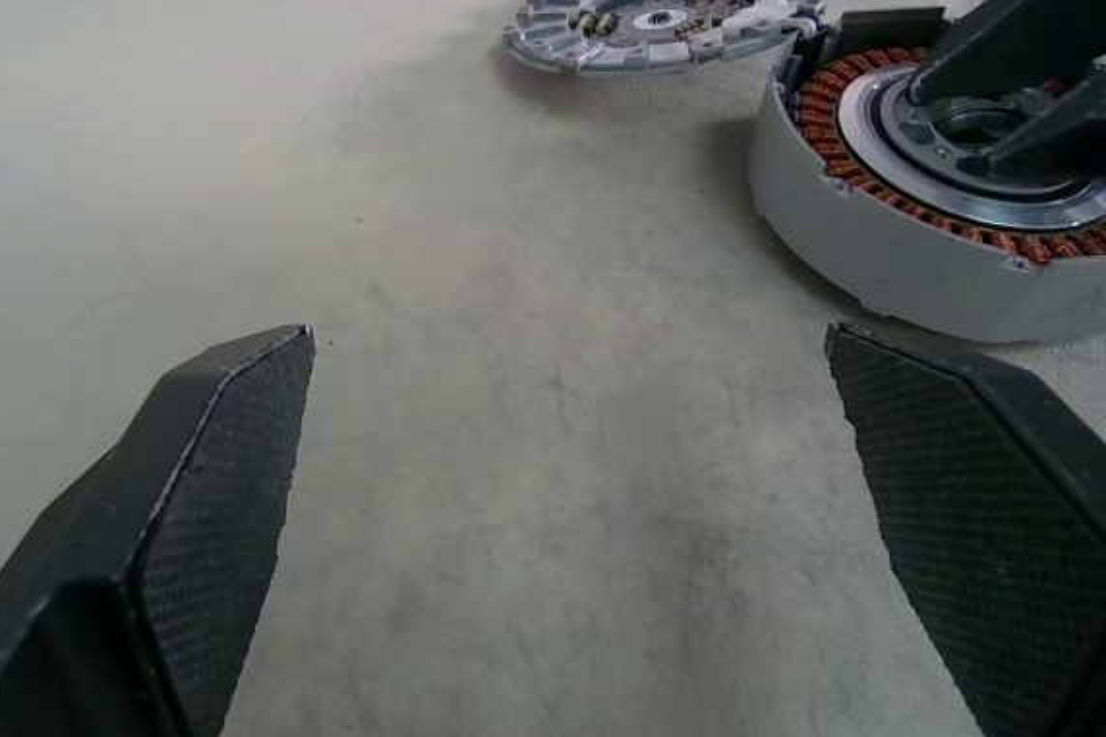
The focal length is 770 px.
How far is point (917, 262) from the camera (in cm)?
12.1
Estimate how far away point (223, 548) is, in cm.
7.1
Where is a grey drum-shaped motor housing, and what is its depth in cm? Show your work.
Location: (940, 281)
Edge pixels: (757, 120), (1059, 337)
Size in pixels = √((1059 − 757)² + (337 − 120)²) = 372 px
Actual size ≈ 6.3 cm
Depth = focal length × actual size ÷ size in pixels = 770 × 6.3 ÷ 372 = 13.0 cm
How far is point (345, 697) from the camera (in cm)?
9.6
